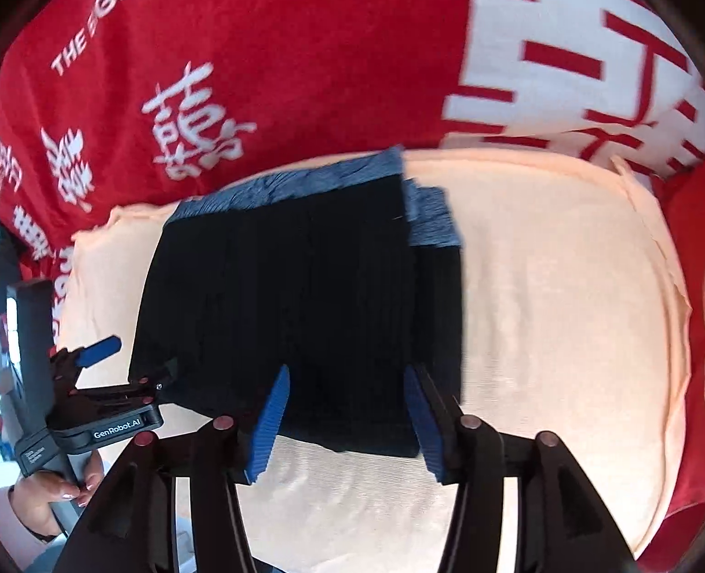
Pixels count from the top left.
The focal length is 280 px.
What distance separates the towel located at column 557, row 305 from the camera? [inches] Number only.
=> 7.2
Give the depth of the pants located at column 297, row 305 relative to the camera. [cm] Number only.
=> 18.2
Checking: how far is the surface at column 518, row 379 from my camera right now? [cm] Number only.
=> 17.8
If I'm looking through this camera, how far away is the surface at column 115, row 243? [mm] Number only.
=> 388
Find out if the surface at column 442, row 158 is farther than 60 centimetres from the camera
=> No
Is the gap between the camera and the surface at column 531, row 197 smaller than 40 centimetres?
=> Yes
